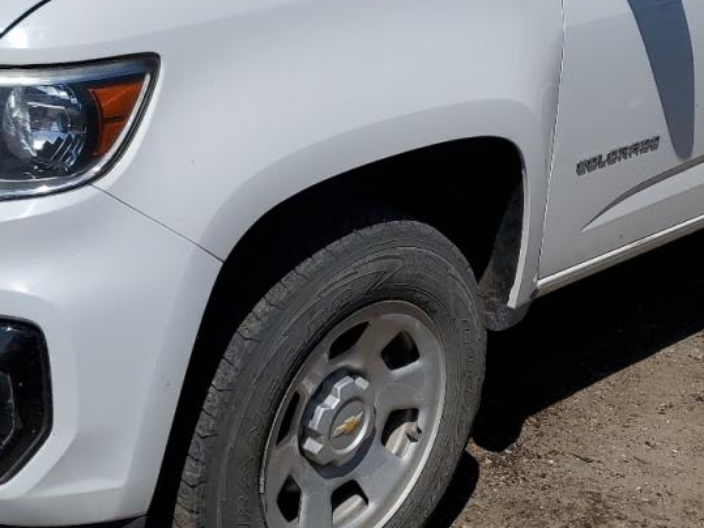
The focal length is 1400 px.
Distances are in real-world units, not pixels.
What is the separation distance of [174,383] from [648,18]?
60.2 inches

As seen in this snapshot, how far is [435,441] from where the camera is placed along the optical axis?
2995mm

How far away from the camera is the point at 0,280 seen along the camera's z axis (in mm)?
2098

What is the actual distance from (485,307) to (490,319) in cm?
3

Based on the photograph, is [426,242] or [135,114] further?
[426,242]

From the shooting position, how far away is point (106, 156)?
2.15 metres

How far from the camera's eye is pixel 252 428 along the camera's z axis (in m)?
2.48

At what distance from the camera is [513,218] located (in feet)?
9.97

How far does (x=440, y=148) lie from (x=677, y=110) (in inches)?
34.5

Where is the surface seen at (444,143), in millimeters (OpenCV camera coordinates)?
(180, -235, 2712)

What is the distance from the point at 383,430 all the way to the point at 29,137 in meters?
1.11

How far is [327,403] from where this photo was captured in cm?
271

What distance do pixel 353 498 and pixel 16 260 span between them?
106 centimetres

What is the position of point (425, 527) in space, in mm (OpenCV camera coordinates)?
(166, 596, 3265)

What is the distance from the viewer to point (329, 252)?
2.55 metres

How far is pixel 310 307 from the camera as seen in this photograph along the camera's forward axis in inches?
98.8

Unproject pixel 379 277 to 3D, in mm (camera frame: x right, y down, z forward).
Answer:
(51, 24, 2639)

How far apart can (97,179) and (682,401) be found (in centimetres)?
243

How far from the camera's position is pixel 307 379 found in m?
2.64
